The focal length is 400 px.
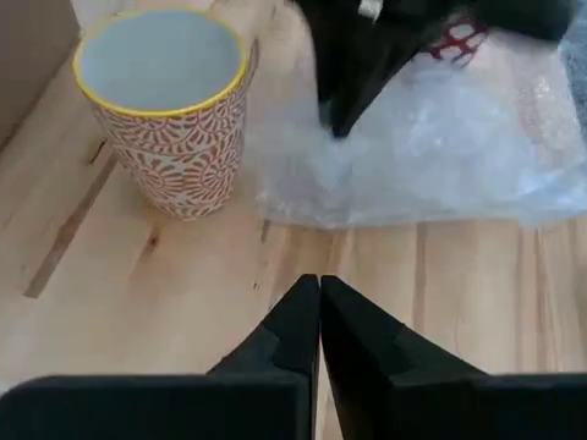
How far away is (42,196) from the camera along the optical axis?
267 millimetres

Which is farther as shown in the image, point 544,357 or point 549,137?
point 549,137

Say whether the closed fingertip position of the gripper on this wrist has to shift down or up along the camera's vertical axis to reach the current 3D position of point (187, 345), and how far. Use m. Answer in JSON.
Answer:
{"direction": "down", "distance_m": 0.050}

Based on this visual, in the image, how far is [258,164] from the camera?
0.968 ft

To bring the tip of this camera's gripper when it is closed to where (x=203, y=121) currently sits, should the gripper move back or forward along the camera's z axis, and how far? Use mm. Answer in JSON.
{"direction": "forward", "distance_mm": 78}

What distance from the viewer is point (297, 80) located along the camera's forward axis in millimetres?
357

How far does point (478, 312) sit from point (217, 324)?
163 mm

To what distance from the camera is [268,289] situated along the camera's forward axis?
9.60 inches

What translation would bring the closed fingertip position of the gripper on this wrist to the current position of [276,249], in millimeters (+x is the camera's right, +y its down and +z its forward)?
(-19, -1, 150)

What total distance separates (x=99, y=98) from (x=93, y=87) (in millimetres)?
12

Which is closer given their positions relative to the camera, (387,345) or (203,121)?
(387,345)

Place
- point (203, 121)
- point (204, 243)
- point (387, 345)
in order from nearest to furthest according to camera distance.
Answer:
1. point (387, 345)
2. point (203, 121)
3. point (204, 243)

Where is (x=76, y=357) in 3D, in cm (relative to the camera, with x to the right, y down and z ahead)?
(-11.8, 7.5, 21.0)

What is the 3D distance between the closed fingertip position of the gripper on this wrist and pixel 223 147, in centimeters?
12.7

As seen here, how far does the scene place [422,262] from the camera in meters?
0.27

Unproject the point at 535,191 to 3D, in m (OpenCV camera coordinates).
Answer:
(0.185, -0.022, 0.305)

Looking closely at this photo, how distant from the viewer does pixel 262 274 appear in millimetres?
249

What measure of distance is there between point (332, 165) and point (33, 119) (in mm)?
228

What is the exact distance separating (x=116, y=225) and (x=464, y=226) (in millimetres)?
242

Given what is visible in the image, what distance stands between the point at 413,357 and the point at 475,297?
0.22 metres

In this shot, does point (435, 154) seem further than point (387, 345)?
Yes

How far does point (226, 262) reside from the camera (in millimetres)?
251

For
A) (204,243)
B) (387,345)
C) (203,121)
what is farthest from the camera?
(204,243)

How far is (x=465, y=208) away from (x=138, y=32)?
23.8 cm

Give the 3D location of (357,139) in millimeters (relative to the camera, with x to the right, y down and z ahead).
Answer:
(48, -60, 297)

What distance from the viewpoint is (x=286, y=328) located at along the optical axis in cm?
7.2

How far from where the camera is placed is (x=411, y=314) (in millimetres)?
245
